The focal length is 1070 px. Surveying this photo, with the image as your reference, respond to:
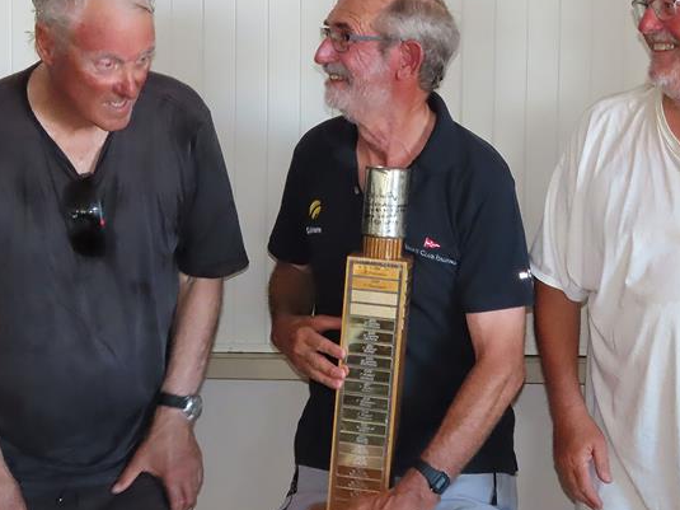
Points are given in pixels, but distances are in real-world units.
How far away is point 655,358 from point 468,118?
0.77m

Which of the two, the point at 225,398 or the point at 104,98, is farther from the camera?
the point at 225,398

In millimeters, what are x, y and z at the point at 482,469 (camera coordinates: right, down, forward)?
(272, 410, 2030)

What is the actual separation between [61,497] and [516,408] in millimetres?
1055

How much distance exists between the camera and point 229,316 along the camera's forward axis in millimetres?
2506

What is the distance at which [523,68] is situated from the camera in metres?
2.38

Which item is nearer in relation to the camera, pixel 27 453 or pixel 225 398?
pixel 27 453

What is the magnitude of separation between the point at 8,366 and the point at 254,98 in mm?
839

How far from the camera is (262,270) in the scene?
8.19 feet

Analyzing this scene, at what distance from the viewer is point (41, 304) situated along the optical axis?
1925 mm

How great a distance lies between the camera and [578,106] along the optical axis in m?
2.40

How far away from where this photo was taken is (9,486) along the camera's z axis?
193 centimetres

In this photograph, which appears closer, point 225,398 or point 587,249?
point 587,249

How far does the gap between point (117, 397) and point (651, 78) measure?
1.15 metres

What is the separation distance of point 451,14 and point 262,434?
107cm

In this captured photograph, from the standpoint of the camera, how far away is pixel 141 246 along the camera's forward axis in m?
1.97

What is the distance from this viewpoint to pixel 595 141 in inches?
78.9

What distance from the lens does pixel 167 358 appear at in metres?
2.09

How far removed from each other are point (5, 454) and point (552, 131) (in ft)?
4.39

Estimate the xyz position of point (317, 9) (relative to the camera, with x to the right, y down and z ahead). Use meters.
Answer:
(-0.05, -0.56, 2.41)

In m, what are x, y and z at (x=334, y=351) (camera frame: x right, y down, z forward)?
(-0.01, 0.17, 1.90)
